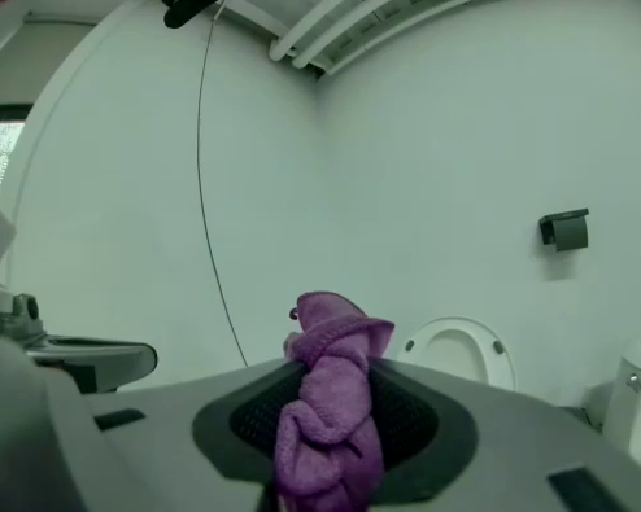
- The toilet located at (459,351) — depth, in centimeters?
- 45 cm
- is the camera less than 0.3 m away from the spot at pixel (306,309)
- yes
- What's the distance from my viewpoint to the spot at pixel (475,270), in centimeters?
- 66 cm
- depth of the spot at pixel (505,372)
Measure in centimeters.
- 33 cm
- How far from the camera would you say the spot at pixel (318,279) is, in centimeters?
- 105 cm
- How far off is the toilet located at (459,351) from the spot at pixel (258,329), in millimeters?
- 726 mm
